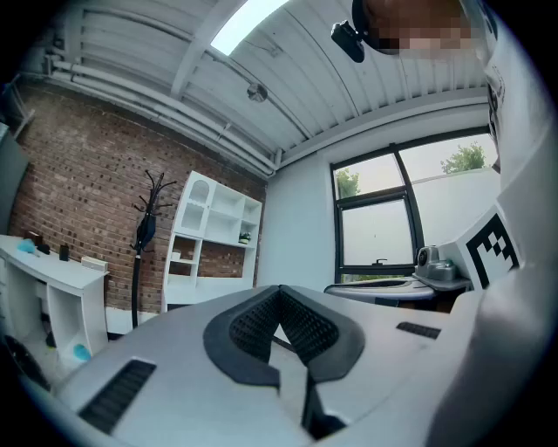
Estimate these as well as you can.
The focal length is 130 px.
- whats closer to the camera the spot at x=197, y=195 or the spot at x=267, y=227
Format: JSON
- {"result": "spot at x=197, y=195"}
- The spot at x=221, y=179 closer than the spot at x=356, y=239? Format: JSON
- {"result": false}
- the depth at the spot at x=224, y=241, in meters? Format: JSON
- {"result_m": 1.43}
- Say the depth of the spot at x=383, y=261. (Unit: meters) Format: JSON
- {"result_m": 1.22}
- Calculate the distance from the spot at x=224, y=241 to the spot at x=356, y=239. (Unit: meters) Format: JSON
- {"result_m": 1.57}
